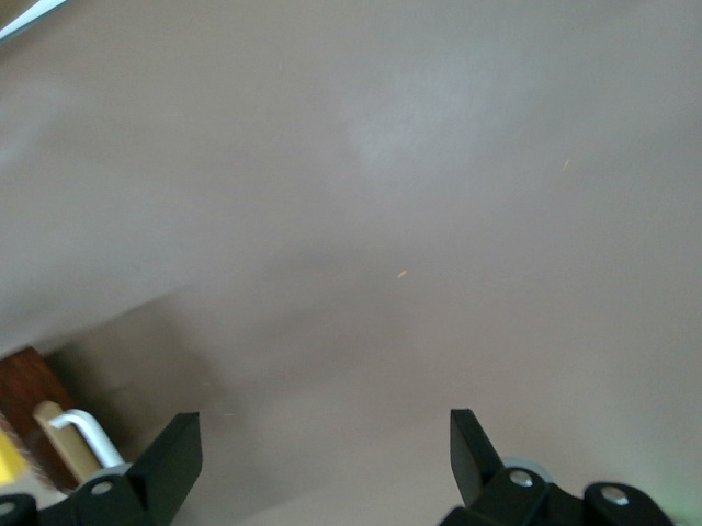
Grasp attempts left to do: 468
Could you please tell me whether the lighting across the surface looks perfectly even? No, the surface has softly brighter patches and darker, shadowed areas.
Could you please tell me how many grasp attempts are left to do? There are 468 grasp attempts left to do.
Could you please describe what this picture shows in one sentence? Two black gripper fingers with metal screws reach in over a plain greyish surface with a couple of tiny light flecks, while a dark brown wooden-looking piece, a tan piece, a curved pale bar and something yellow sit at the lower left.
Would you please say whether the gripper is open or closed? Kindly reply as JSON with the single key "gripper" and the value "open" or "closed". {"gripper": "open"}
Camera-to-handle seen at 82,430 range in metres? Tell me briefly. The handle seen at 82,430 sits about 0.444 m away.
